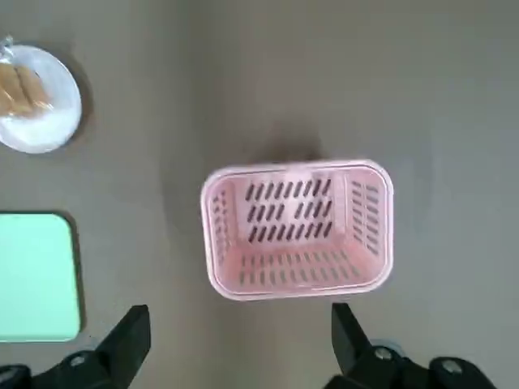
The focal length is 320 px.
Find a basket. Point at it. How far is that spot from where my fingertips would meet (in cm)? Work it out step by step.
Where the fingertips would meet: pixel (243, 305), depth ≈ 15.6 cm
Basket: pixel (296, 227), depth ≈ 61.0 cm
Forward = object depth - fingertip depth = 61.0 - 15.6 = 45.4 cm
Right of the fingertips ≈ 7.8 cm
Down from the fingertips ≈ 0.6 cm
Straight-line distance = √(forward² + right² + down²) = √(45.4² + 7.8² + 0.6²) = 46.1 cm
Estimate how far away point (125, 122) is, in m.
0.58
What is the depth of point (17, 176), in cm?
59.6
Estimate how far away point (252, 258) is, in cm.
59.2
